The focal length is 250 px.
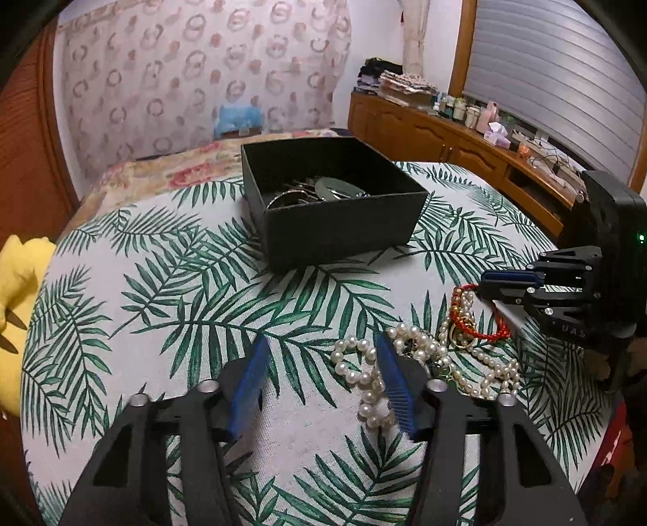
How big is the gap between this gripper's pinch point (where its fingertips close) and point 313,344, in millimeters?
21

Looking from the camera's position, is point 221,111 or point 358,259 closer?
point 358,259

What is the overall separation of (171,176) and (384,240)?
1075 mm

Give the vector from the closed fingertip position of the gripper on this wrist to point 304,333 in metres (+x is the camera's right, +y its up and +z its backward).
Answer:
(-0.011, -0.002, -0.023)

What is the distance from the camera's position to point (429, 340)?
145 mm

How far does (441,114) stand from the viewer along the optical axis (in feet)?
4.373

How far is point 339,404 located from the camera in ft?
0.410

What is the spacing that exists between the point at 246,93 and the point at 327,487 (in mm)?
2144

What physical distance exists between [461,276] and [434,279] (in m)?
0.031

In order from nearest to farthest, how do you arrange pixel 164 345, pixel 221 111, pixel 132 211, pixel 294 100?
1. pixel 164 345
2. pixel 132 211
3. pixel 221 111
4. pixel 294 100

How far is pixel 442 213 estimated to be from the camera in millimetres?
269

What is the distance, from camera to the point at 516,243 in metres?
0.252

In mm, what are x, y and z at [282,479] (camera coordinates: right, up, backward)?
(-21, -103, -94)

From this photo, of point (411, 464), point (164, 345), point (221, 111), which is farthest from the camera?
point (221, 111)

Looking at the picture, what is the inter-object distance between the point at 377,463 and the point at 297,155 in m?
0.270

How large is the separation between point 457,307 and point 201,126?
207.1 cm

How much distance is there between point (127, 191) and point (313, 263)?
1.090m

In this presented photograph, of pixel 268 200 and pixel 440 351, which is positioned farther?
pixel 268 200

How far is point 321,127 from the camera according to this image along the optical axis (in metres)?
1.903

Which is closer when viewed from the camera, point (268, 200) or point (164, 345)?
point (164, 345)

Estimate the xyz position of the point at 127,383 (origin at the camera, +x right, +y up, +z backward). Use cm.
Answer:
(-12.4, -6.8, -11.0)

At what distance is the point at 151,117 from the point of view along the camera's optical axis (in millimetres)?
1236

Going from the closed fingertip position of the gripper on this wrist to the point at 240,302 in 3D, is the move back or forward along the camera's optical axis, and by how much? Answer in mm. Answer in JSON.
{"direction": "forward", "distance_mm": 33}

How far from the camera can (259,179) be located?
9.38 inches

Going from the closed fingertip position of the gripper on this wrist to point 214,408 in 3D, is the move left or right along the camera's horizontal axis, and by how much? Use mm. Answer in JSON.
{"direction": "left", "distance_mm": 36}

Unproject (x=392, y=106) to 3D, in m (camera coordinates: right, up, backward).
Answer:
(0.503, 1.234, -1.463)

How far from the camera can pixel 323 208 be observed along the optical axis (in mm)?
152
